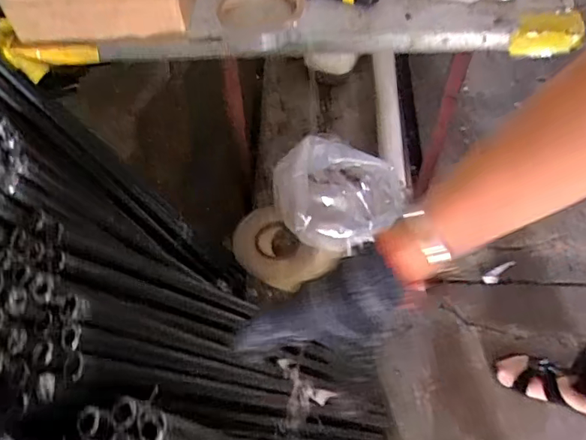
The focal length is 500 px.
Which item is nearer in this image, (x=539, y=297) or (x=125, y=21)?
(x=125, y=21)

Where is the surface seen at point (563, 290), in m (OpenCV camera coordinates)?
(0.608, 0.160, 1.246)

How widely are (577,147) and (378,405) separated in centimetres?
88.7

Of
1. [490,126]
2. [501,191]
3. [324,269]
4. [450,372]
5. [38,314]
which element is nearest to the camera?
[501,191]

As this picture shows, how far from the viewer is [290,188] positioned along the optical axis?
96.7cm

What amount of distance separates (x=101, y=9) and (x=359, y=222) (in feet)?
2.06

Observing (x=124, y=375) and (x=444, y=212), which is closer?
(x=444, y=212)

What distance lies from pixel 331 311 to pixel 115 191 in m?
0.45

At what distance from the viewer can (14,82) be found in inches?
21.29

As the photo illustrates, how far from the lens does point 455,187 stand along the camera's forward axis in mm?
389

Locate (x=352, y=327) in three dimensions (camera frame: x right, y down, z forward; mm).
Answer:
(44, 83, 403)

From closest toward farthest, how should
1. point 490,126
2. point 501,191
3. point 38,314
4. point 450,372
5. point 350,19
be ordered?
point 501,191 < point 38,314 < point 350,19 < point 450,372 < point 490,126

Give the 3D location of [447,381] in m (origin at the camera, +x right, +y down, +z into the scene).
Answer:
(0.328, 0.351, 1.158)

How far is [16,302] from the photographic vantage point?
437mm

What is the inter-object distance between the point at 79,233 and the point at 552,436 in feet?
3.37

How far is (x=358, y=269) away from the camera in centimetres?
40.5

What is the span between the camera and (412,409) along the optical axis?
1.13 meters

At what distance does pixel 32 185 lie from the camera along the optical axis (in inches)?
20.37

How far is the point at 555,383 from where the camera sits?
1089 millimetres

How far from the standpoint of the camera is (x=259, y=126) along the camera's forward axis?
1.10m

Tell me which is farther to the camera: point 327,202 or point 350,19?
point 327,202

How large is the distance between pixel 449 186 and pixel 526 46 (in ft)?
0.69

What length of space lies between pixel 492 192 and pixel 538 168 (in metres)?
0.03
